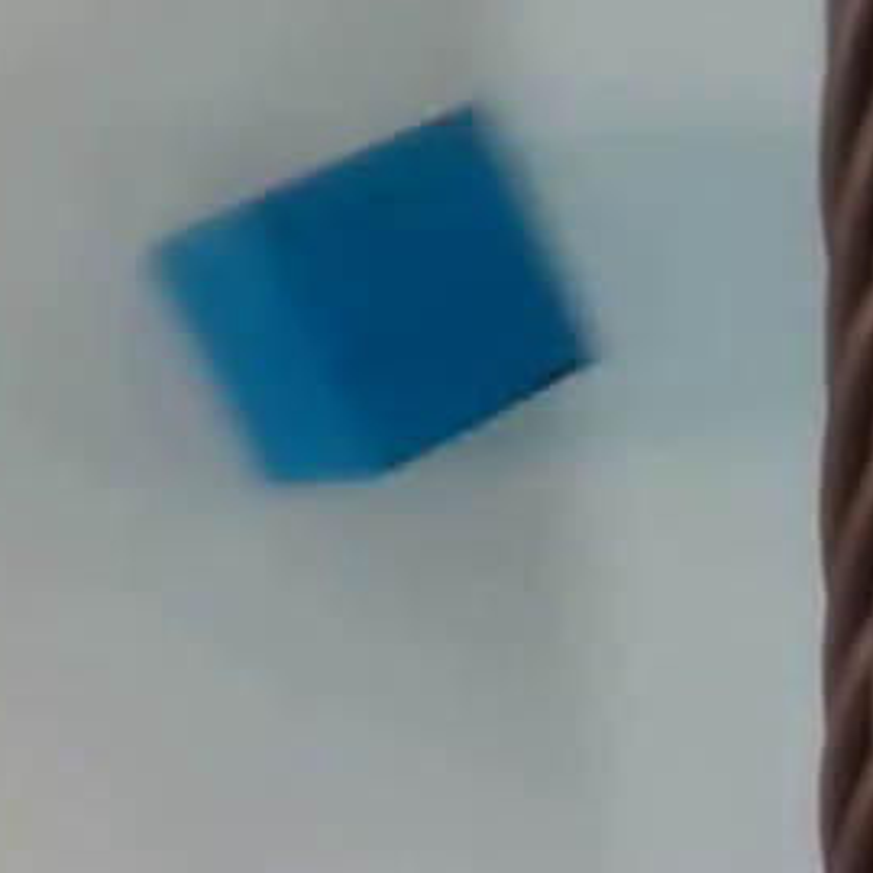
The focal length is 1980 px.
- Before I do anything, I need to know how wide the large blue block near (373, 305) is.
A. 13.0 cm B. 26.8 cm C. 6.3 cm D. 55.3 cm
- C.
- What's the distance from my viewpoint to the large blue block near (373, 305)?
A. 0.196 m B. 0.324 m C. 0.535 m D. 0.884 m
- B.
